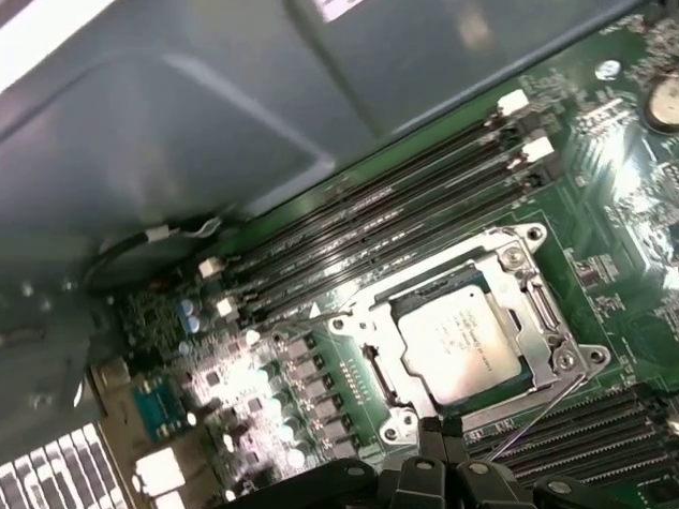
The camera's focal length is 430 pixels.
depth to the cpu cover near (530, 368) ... 170 millimetres.
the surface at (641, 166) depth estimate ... 164 millimetres.
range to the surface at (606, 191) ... 167 millimetres.
